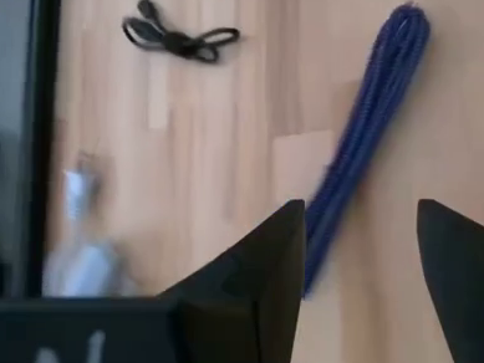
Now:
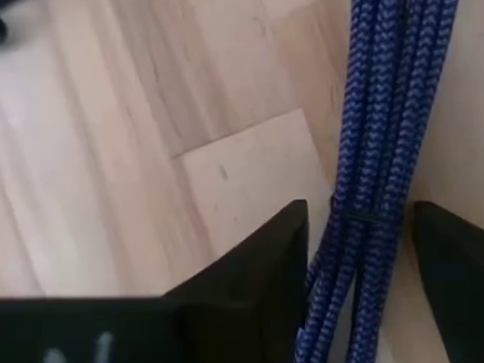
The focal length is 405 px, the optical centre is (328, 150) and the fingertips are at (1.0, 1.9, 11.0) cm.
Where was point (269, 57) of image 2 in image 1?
[328, 99]
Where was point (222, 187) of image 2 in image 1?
[287, 162]
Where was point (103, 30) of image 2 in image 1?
[258, 66]
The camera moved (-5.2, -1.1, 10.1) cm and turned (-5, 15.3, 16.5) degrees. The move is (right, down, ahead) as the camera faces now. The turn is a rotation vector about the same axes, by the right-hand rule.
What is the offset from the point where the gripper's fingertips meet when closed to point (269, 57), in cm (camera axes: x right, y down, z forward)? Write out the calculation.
Match in image 1: (328, 99)
Lens distortion: small
Without the rotation = (328, 99) rotated by (5, -15.3, -16.5) degrees = (197, 78)
Disparity in x = 197 - 269 = -72 px
Pixels from centre = 197 - 328 = -131 px
Depth = (focal length * move right - pixels from centre * move ahead) / disparity = (405 * (-5.2) - (-131) * 10.1) / (-72) = (-2106 - (-1323.1)) / (-72) = -782.9 / (-72) = 10.9 cm
Right of the camera = (x - centre x) * depth / focal length = (269 - 328) * 10.9 / 405 = -1.6 cm
Down from the camera = (y - centre y) * depth / focal length = (57 - 150) * 10.9 / 405 = -2.5 cm
Offset = (right, down, depth) - fingertips = (-1.6, -2.5, 10.9) - (1.0, 1.9, 11.0) = (-2.6, -4.4, -0.1) cm
Between the fingers? no
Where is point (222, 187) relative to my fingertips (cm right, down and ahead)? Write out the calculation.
Match in image 1: (287, 162)
Lens distortion: small
Without the rotation = (287, 162) rotated by (5, -15.3, -16.5) degrees = (174, 155)
Disparity in x = 174 - 222 = -48 px
Pixels from centre = 174 - 328 = -154 px
Depth = (focal length * move right - pixels from centre * move ahead) / disparity = (405 * (-5.2) - (-154) * 10.1) / (-48) = (-2106 - (-1555.4)) / (-48) = -550.6 / (-48) = 11.5 cm
Right of the camera = (x - centre x) * depth / focal length = (222 - 328) * 11.5 / 405 = -3.0 cm
Down from the camera = (y - centre y) * depth / focal length = (187 - 150) * 11.5 / 405 = 1.1 cm
Offset = (right, down, depth) - fingertips = (-3.0, 1.1, 11.5) - (1.0, 1.9, 11.0) = (-4.0, -0.8, 0.5) cm
Between the fingers? maybe
